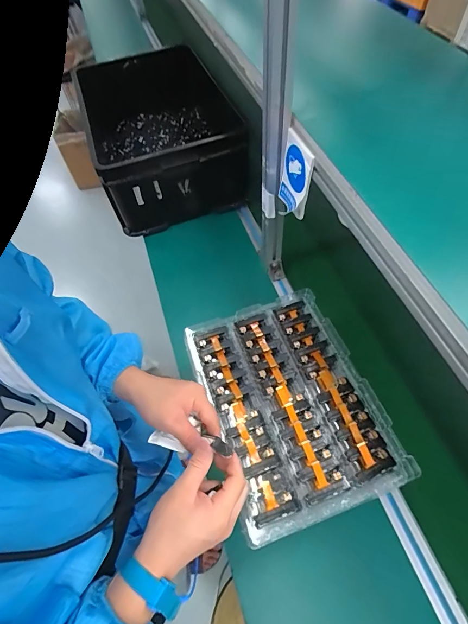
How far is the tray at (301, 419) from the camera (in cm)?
62.5
